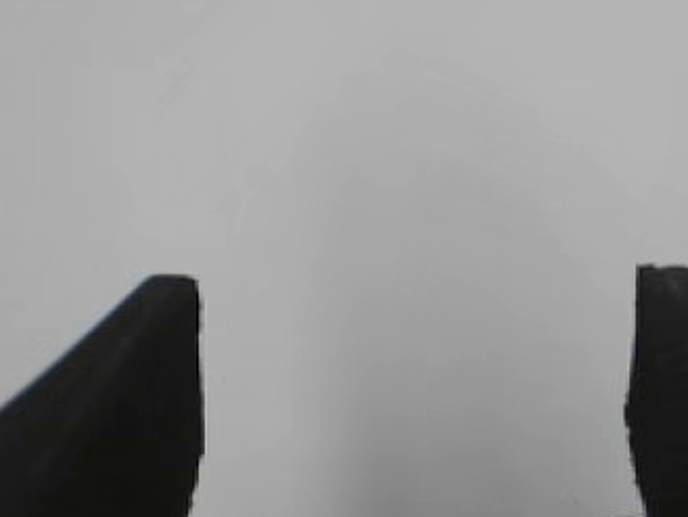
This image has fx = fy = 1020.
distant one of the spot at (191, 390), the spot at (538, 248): the spot at (538, 248)
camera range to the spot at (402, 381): 0.372 meters
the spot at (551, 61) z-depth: 0.440 meters
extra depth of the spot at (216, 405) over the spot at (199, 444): 0.250 meters
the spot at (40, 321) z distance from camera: 0.390 meters
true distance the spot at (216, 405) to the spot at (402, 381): 0.065 meters
